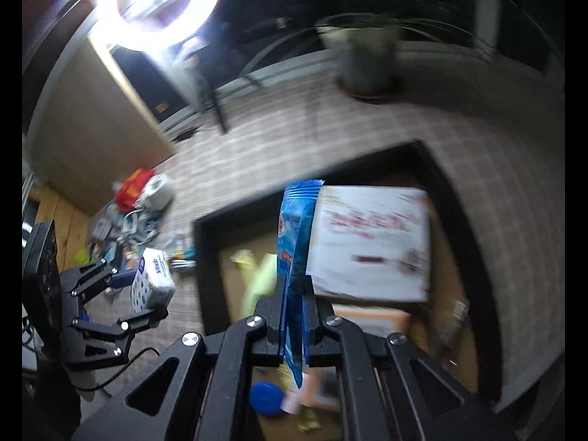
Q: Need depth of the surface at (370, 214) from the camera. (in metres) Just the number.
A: 0.206
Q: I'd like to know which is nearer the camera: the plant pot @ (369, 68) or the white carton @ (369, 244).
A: white carton
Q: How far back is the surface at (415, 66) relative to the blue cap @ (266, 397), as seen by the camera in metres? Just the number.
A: 0.133
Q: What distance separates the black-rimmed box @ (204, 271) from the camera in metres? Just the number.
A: 0.239
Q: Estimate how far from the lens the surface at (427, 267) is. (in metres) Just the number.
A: 0.171
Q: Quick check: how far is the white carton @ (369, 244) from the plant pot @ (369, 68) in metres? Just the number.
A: 0.285
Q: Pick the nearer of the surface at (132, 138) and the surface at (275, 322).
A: surface at (275, 322)
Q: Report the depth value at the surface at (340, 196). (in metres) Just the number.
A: 0.223
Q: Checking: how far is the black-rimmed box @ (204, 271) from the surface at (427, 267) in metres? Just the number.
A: 0.251
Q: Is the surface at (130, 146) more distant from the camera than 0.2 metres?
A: yes
